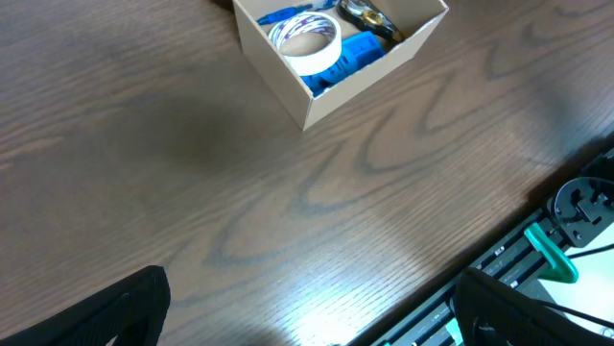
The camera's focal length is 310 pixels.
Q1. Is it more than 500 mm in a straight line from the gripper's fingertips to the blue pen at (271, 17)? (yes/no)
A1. no

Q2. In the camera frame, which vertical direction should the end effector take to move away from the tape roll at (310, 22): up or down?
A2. down

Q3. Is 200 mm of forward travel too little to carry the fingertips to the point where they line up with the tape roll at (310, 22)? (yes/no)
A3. yes

